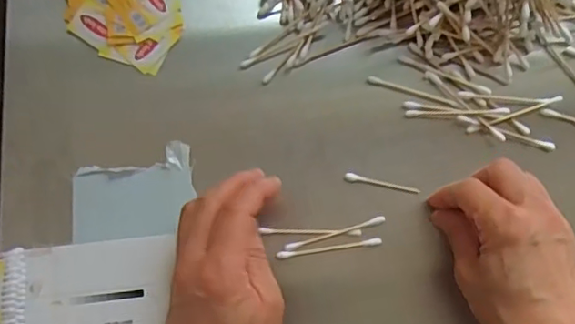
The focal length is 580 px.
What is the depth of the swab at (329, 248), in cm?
40.7
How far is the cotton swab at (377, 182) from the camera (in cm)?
41.9
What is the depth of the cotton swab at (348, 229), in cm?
40.9
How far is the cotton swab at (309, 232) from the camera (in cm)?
41.0
